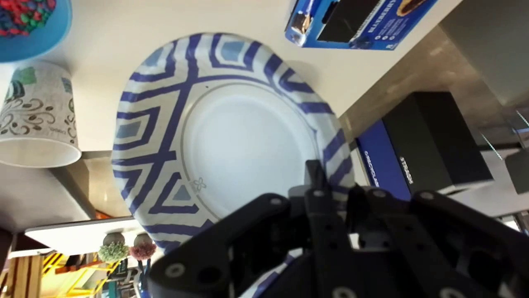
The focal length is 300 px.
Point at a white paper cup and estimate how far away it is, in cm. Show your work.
Pixel: (37, 114)
Edges: (40, 62), (40, 167)
Span in pixels = 167 - 62 = 105 px
True span ~ 13.2 cm
Distance from the camera = focal length * true span / span in pixels = 300 * 13.2 / 105 = 37.7 cm
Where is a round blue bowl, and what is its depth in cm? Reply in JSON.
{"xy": [21, 48], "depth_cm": 28.4}
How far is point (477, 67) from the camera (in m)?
0.638
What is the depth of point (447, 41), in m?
1.775
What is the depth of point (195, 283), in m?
0.080
